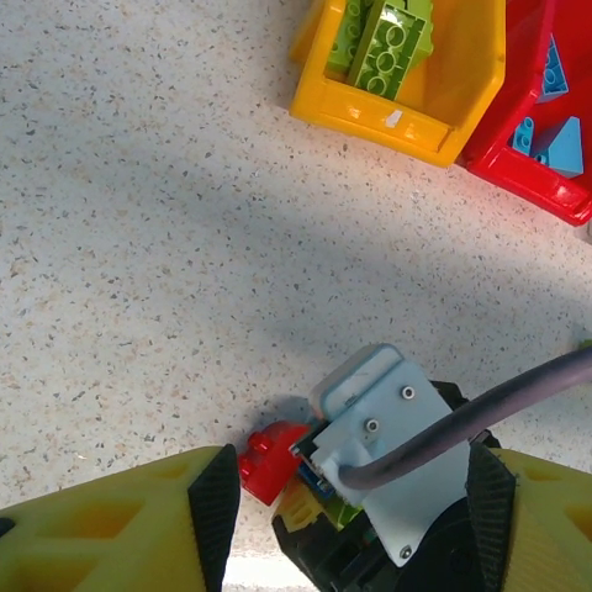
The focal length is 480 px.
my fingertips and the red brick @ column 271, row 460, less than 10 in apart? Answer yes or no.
Yes.

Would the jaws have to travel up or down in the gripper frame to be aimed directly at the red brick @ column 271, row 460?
Down.

